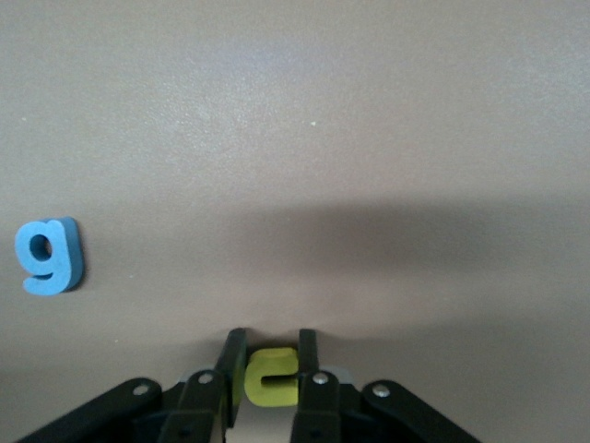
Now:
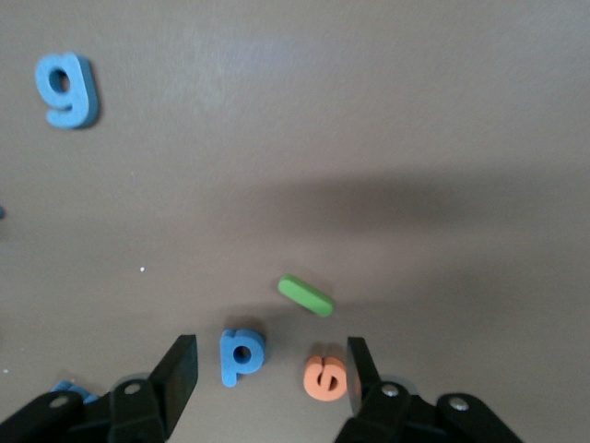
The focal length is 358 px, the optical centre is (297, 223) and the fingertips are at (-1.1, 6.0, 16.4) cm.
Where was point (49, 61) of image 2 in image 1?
[31, 229]
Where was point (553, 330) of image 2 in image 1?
out of view
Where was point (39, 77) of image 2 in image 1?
[19, 245]
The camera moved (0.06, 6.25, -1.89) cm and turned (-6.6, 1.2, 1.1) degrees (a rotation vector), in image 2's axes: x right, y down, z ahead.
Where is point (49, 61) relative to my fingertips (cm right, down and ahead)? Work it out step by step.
In image 1: (31, 229)
Lens distortion: small
Corrected for the turn = (31, 229) rotated by (6.6, -1.2, -1.1) degrees = (18, 193)
Shift in y = 193 − 61 = 132 px
Pixels from centre = 193 − 223 = -30 px
Depth = (focal length × move down − pixels from centre × move ahead) ÷ shift = (358 × 6.25 − (-30) × (-1.89)) ÷ 132 = (2237.5 − 56.7) ÷ 132 = 2180.8 ÷ 132 = 16.5 cm
Right of the camera ≈ -11.6 cm
Down from the camera ≈ -7.5 cm
Offset = (right, down, depth) − fingertips = (-11.6, -7.5, 16.5) − (-1.1, 6.0, 16.4) = (-10.5, -13.5, 0.1) cm
Between the fingers? no
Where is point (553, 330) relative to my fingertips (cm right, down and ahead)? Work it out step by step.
In image 1: out of view, so can't triangulate
Depth ≈ 19.9 cm
Right of the camera ≈ 14.4 cm
Down from the camera ≈ 6.1 cm
Offset = (right, down, depth) − fingertips = (14.4, 6.1, 19.9) − (-1.1, 6.0, 16.4) = (15.5, 0.1, 3.5) cm
Between the fingers? no
